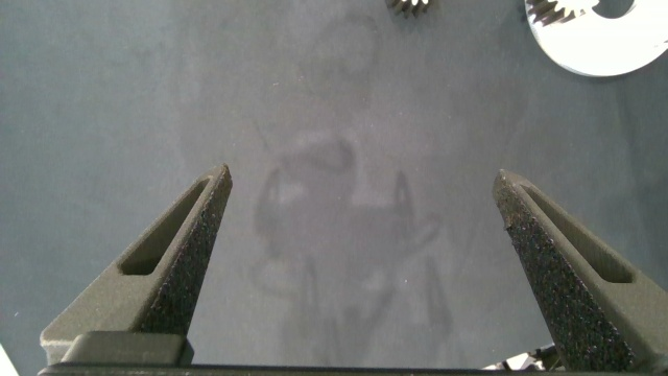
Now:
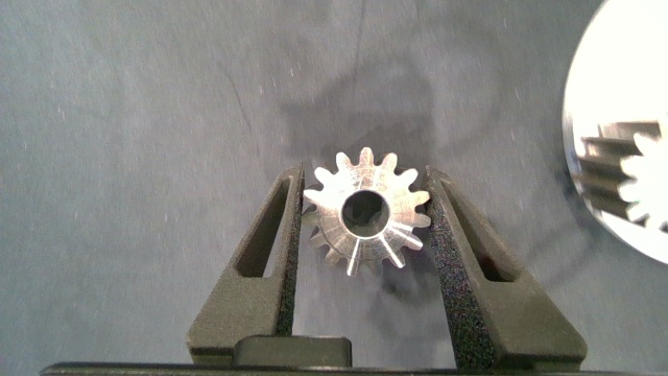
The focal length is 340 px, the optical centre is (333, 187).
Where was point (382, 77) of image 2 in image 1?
out of view
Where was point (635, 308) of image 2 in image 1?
[545, 98]
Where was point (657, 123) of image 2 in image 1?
out of view
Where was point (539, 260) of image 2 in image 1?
[502, 56]
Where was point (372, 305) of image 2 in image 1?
[409, 62]
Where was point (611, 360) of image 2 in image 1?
[528, 129]
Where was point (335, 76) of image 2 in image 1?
out of view
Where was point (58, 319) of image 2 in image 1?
[220, 27]
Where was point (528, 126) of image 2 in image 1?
out of view
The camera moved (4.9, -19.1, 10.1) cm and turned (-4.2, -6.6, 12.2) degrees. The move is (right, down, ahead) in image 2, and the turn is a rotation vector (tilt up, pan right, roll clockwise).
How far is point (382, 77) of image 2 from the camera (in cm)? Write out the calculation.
In image 1: out of view, so can't triangulate
Estimated depth ≈ 13.7 cm
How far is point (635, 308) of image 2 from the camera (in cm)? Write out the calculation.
In image 1: (545, 98)
Lens distortion: small
With the camera's turn undone = (545, 98) rotated by (4.2, 6.6, -12.2) degrees = (581, 10)
Shift in y = 10 - 308 = -298 px
Pixels from centre = 10 - 187 = -177 px
Depth = (focal length · move down - pixels from centre · move ahead) / shift = (340 · (-19.1) - (-177) · 10.1) / (-298) = (-6494 - (-1787.7)) / (-298) = -4706.3 / (-298) = 15.8 cm
